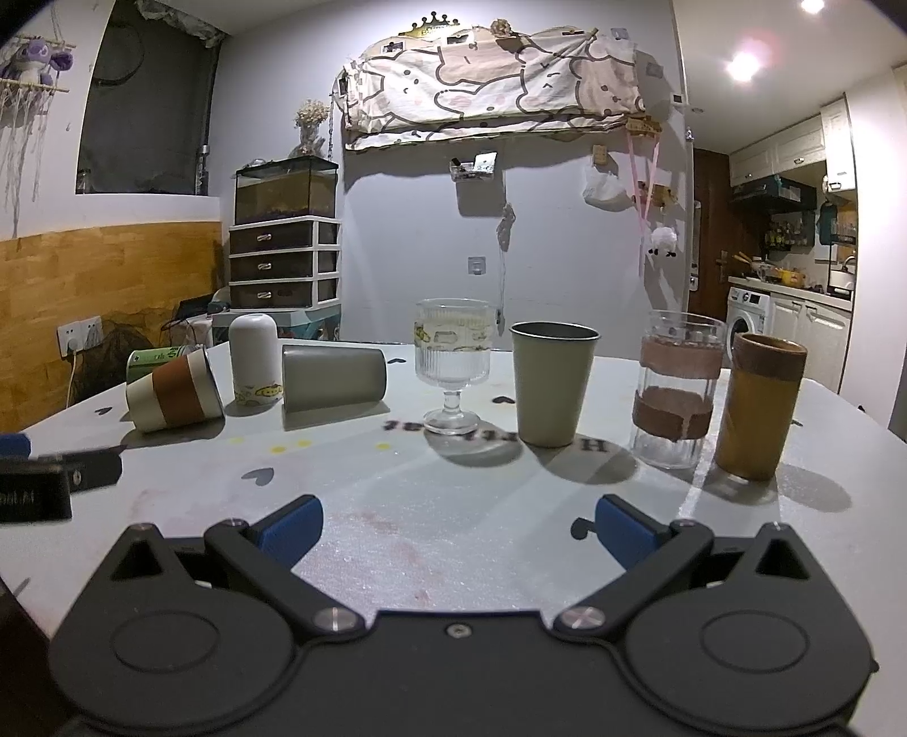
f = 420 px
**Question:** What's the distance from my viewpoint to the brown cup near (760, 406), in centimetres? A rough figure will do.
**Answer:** The brown cup near (760, 406) sits about 29 centimetres away.

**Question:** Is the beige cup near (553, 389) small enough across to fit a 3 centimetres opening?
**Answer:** no

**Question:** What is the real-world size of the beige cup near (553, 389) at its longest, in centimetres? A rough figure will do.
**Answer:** It's about 12 centimetres long.

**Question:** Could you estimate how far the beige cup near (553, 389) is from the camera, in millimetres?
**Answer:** Looks like 355 millimetres.

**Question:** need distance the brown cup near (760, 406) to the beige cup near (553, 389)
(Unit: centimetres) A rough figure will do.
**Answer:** ~18 centimetres

